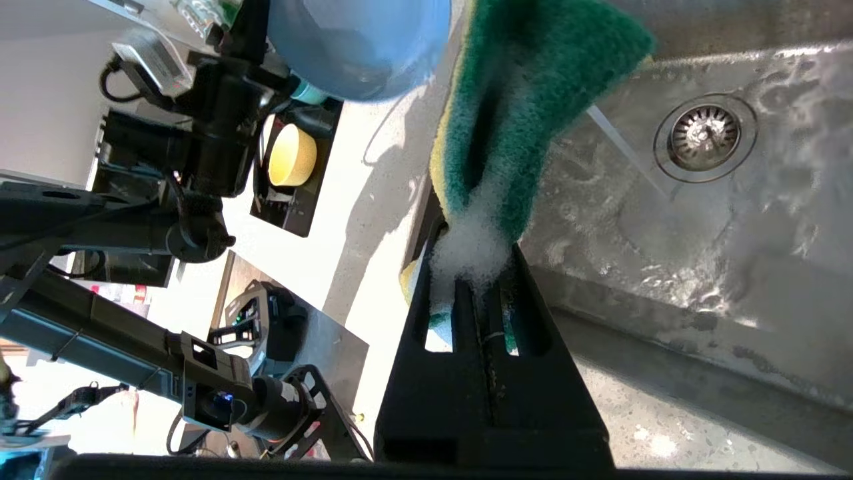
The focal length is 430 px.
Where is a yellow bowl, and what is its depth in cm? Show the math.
Position in the image: (294, 147)
Endpoints: (288, 186), (297, 127)
Apparent size = sqrt((297 - 288)**2 + (186 - 127)**2) = 60 px
True size ~ 11.3 cm
Depth = focal length * true size / apparent size = 430 * 11.3 / 60 = 81.0 cm
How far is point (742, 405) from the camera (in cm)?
36.9
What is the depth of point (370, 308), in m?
0.636
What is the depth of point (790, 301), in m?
0.449
